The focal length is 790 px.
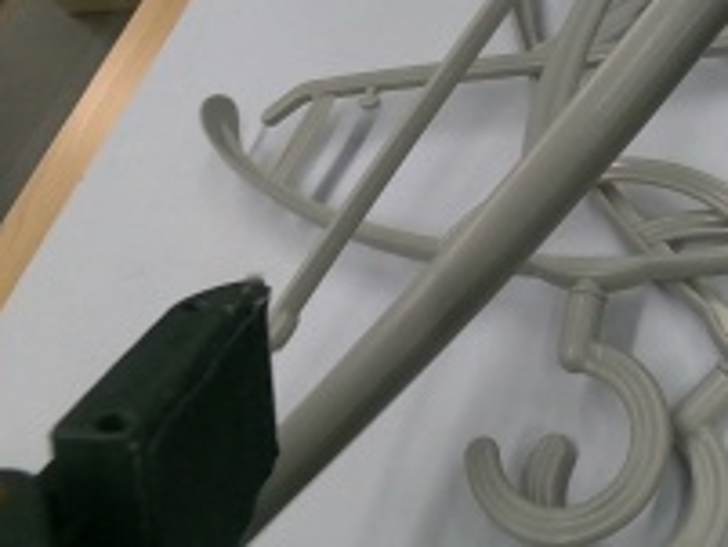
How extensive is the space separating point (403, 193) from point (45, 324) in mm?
215

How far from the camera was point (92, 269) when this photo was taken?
0.44m

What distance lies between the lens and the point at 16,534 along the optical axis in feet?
0.21

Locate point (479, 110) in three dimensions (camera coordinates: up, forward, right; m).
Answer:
(0.072, 0.345, 0.052)

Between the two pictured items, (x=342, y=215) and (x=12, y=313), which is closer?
(x=342, y=215)

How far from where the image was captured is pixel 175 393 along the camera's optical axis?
0.249 feet

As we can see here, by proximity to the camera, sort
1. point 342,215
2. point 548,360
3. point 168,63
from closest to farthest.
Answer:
point 548,360
point 342,215
point 168,63

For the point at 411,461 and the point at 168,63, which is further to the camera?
the point at 168,63

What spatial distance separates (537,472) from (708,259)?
8.7 cm

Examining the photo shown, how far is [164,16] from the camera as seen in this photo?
56.9 cm

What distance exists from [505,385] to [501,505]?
0.176 feet

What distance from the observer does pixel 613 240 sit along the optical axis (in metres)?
0.28

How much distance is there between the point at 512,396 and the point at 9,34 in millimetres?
2292

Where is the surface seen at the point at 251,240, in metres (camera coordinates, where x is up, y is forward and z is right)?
(0.015, 0.383, -0.052)

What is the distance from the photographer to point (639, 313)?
0.852 feet

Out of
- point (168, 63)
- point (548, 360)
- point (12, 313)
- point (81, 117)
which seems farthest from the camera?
point (81, 117)

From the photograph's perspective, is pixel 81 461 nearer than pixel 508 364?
Yes

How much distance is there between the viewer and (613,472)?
239 mm

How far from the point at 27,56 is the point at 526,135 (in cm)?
205.7

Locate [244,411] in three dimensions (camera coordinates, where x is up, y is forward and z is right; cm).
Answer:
(-1.6, 9.2, -1.3)

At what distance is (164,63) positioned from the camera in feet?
1.66

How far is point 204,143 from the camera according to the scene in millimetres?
441

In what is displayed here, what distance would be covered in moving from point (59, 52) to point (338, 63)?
180.1cm
